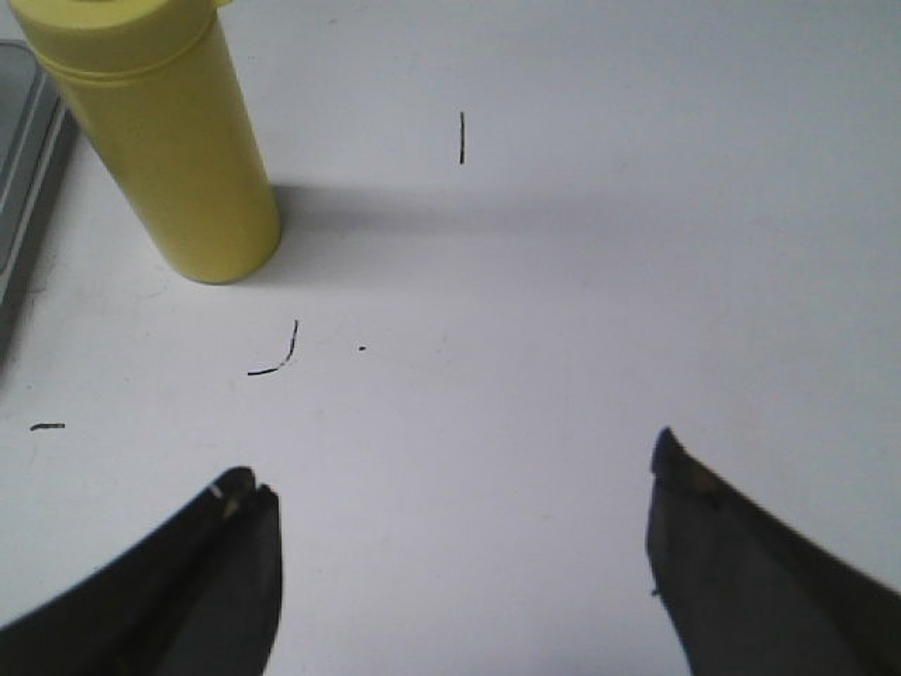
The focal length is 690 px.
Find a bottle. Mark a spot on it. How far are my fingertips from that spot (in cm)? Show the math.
Where the fingertips would meet: pixel (459, 510), depth ~ 11.7 cm
Bottle: pixel (142, 71), depth ~ 23.4 cm
Ahead = object depth - fingertip depth = 23.4 - 11.7 = 11.7 cm
Right of the fingertips ~ -10.6 cm
Down from the fingertips ~ -11.6 cm
Total distance = sqrt(ahead**2 + right**2 + down**2) = sqrt(11.7**2 + (-10.6)**2 + (-11.6)**2) = 19.6 cm
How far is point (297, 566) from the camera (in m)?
0.299
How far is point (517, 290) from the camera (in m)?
0.362
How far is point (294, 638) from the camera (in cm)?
28.7
